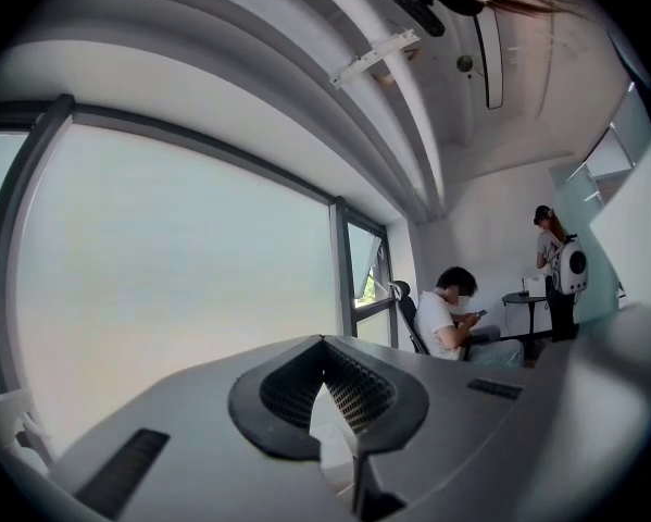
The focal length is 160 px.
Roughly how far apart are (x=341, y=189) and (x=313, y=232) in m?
0.369

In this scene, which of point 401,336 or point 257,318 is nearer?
point 257,318

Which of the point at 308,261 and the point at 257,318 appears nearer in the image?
the point at 257,318

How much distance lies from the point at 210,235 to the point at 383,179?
4.494 feet

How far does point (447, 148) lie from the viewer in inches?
77.41

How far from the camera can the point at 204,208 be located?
55.8 cm

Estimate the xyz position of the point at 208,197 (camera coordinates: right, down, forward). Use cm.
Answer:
(-49.4, -26.6, 57.1)

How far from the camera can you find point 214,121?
17.79 inches

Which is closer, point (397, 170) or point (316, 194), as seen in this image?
point (316, 194)

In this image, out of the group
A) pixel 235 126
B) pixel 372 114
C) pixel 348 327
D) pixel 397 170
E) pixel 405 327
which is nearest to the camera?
pixel 235 126

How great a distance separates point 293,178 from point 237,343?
89.7 cm

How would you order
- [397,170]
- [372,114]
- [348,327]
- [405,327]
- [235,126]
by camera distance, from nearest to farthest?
[235,126] < [372,114] < [348,327] < [397,170] < [405,327]

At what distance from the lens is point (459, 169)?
6.159 feet

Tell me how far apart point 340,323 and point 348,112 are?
1.265 metres

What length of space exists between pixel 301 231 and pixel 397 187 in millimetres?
1093

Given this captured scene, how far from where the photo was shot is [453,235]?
6.505 feet

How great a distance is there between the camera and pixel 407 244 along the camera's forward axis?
1.635m

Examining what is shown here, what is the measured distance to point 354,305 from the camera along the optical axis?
107.8 cm

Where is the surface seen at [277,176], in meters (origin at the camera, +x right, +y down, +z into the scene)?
(-0.263, -0.466, 0.819)

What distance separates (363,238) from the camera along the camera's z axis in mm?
1707

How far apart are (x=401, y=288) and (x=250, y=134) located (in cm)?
131.2

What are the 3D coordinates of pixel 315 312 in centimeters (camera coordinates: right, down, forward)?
(-5.7, 30.4, 93.8)

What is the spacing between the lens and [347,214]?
125.9cm
